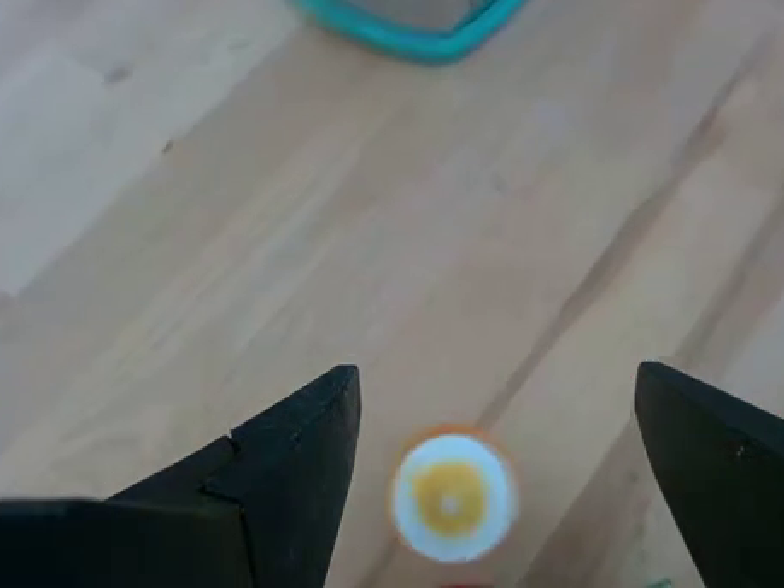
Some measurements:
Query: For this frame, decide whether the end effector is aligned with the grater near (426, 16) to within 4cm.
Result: no
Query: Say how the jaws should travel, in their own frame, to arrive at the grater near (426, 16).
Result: left by 1.9cm, then up by 8.5cm, then forward by 17.6cm
